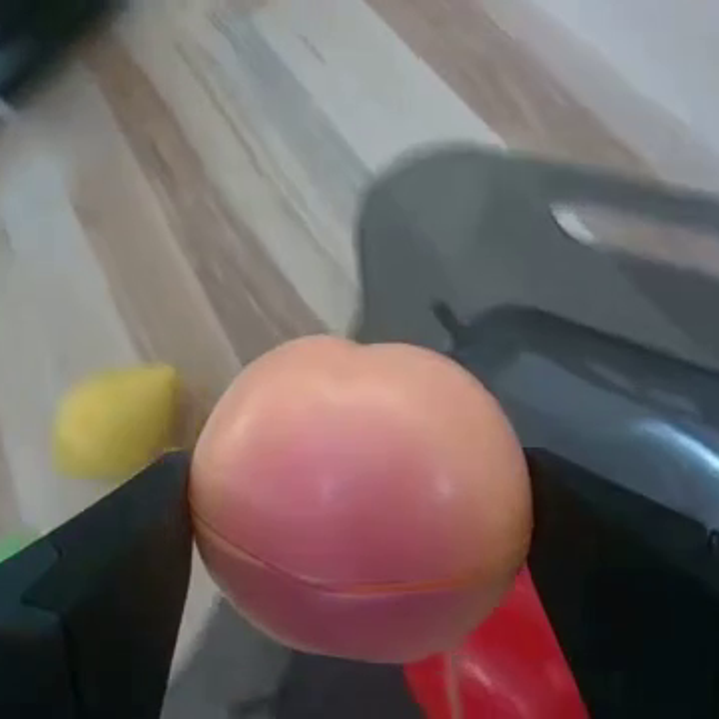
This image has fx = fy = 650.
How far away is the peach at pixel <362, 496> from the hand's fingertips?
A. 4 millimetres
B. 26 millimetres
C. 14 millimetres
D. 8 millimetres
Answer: B.
